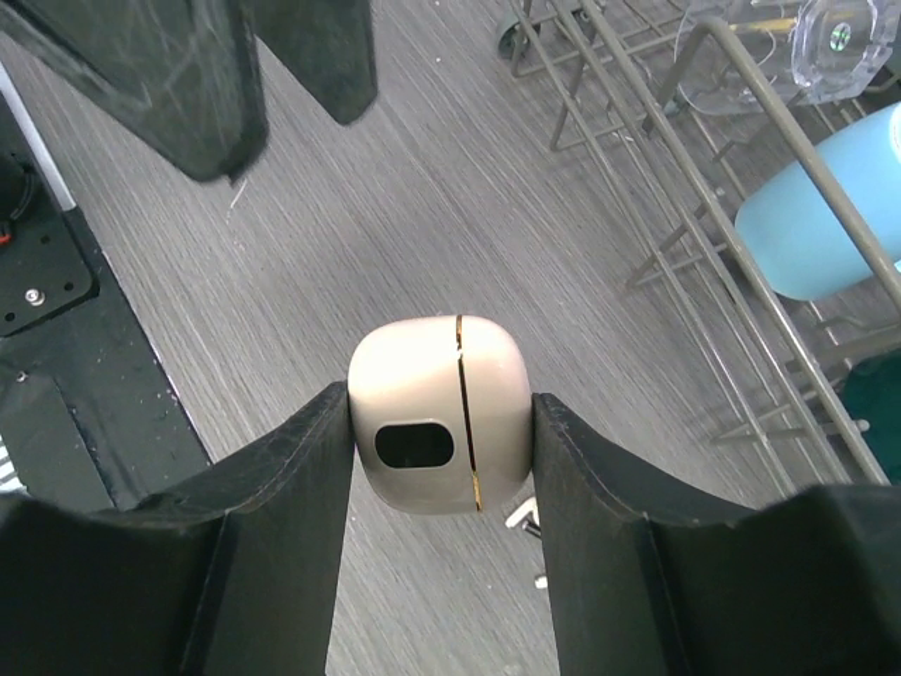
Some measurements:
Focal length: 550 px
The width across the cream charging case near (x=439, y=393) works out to 4.2cm.
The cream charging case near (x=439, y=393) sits 12.4cm from the camera.
